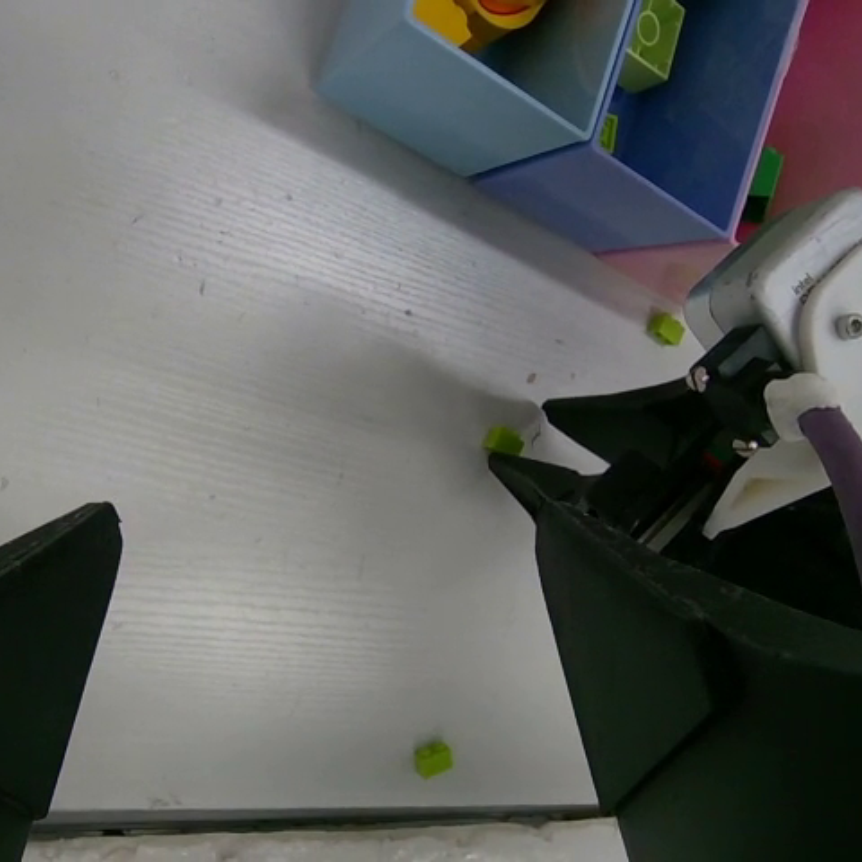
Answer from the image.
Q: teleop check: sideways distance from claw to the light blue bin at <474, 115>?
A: right by 0.048 meters
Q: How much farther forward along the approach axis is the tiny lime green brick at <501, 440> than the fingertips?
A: about 0.117 meters
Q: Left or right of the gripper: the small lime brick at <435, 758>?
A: right
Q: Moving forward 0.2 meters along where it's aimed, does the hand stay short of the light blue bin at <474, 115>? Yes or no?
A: no
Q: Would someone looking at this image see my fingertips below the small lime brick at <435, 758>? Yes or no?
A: no
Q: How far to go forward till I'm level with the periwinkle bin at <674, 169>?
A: about 0.187 meters
